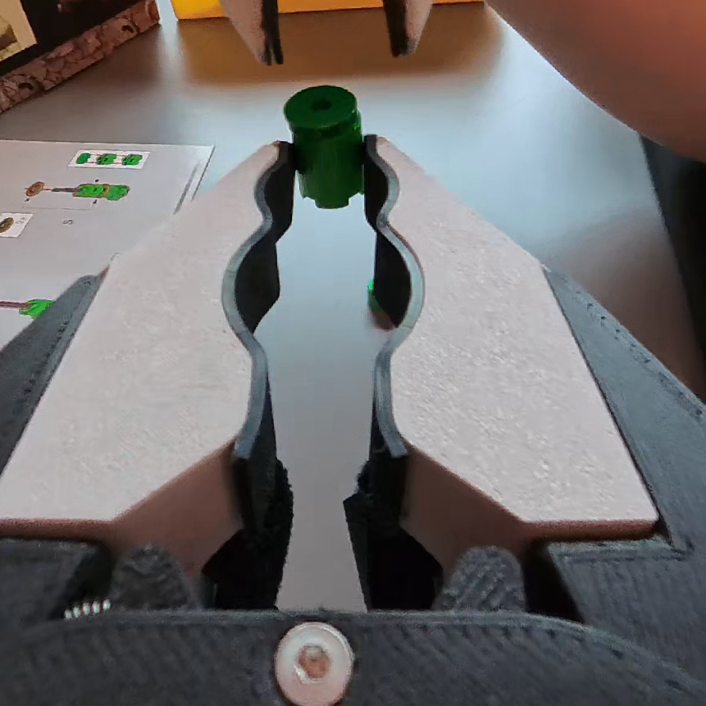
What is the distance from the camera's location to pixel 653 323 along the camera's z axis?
1.014 ft

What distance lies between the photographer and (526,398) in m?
0.08

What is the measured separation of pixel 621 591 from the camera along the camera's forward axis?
0.215 ft

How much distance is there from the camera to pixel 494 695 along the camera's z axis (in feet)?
0.18

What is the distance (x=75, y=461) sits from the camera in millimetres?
73

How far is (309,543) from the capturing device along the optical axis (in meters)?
0.26

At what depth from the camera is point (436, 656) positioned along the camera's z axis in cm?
5.7
